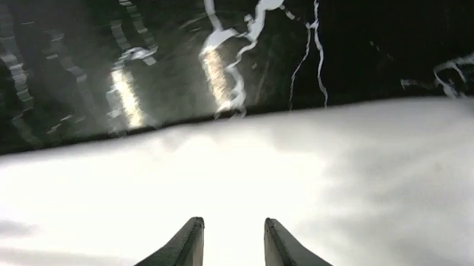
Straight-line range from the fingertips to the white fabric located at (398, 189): 0.090 m.
